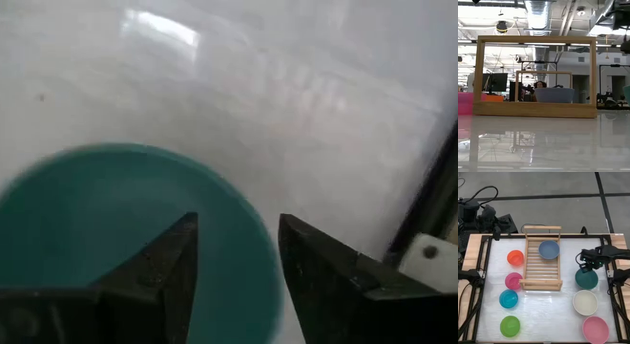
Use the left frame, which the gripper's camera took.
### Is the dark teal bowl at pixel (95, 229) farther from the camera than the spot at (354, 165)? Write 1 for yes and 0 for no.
0

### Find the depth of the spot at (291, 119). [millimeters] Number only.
204

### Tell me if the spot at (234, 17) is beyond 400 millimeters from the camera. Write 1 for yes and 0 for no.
0

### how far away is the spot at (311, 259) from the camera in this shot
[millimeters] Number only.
78

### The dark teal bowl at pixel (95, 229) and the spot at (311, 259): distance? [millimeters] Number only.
139

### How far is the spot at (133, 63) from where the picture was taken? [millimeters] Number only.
188

